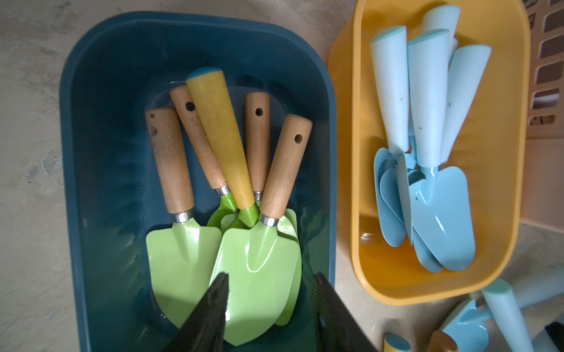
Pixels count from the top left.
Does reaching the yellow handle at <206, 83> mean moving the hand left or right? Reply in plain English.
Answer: To grasp the yellow handle at <206, 83>, the jaws have to slide left.
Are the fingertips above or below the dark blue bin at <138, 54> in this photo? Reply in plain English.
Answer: In the photo, the fingertips are below the dark blue bin at <138, 54>.
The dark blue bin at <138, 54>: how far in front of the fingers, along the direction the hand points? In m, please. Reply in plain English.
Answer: For the fingertips to be even with the dark blue bin at <138, 54>, the arm must advance 0.086 meters.
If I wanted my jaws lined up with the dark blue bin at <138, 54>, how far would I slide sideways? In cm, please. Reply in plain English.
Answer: The left/right displacement of the dark blue bin at <138, 54> relative to the tool tip is 9.0 centimeters left.
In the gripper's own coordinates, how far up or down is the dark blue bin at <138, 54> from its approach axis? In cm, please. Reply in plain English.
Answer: The up/down move of the end effector in its own frame that lines it up with the dark blue bin at <138, 54> is 9.4 centimeters up.
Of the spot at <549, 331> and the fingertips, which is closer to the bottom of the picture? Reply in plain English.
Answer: The spot at <549, 331> is closer to the bottom edge than the fingertips.
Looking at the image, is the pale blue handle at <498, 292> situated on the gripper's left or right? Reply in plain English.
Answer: The side of the gripper that the pale blue handle at <498, 292> is on is the right.
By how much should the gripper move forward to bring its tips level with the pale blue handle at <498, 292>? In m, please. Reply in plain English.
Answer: The pale blue handle at <498, 292> lies ahead of the gripper tips, along the gripper axis, by 0.073 meters.
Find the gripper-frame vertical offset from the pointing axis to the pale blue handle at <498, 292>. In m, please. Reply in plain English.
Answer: The gripper's vertical error to the pale blue handle at <498, 292>, expressed in its own frame, is 0.119 meters down.
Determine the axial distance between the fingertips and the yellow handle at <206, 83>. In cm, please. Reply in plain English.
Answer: To be level with the yellow handle at <206, 83>, the gripper must still advance 7.4 centimeters.
